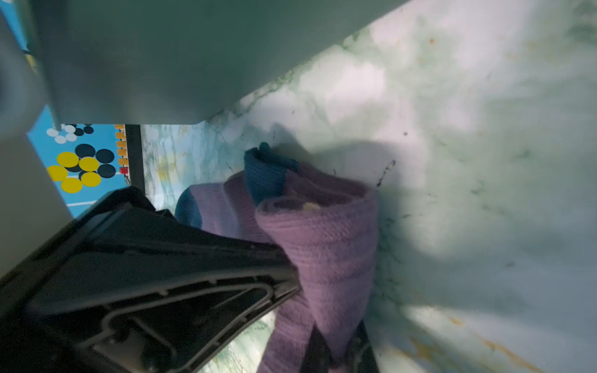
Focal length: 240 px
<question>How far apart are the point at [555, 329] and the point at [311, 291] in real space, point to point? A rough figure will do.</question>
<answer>I get 0.07 m.</answer>
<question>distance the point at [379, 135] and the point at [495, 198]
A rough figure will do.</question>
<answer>roughly 0.04 m</answer>
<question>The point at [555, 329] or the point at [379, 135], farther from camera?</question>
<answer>The point at [379, 135] is further away.</answer>
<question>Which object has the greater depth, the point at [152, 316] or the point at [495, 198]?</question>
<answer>The point at [152, 316], I'd say.</answer>
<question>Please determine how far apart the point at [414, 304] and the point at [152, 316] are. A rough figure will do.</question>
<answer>roughly 0.10 m</answer>
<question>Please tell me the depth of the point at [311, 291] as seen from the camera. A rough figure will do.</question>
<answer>That's 0.08 m.</answer>
